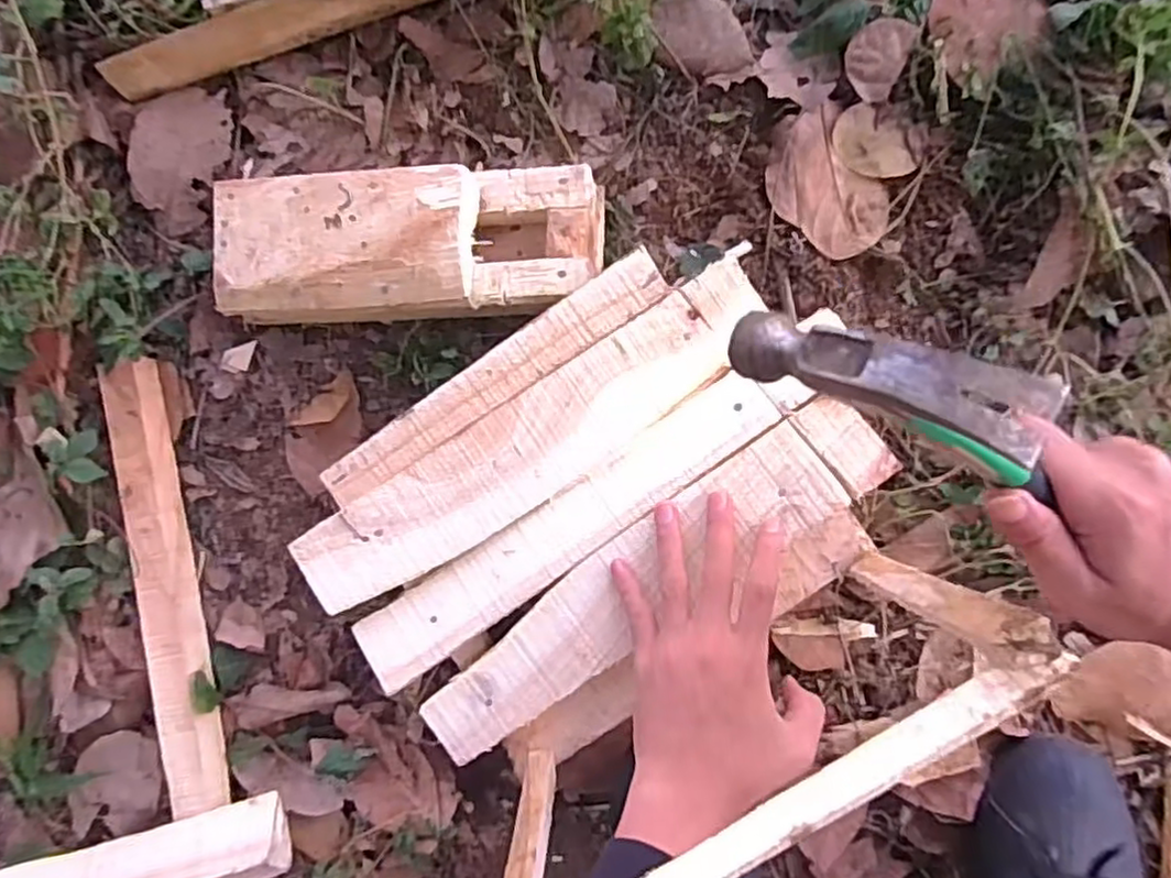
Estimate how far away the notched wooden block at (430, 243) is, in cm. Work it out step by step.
Edge pixels: (212, 255), (604, 232)
Real size ≈ 27.7 cm
Size in the image = √((604 − 212)² + (255 − 232)²) = 393 px
Focal length ≈ 760 px
Distance from the camera = focal length × real size ÷ size in the image = 760 × 27.7 ÷ 393 = 53.6 cm
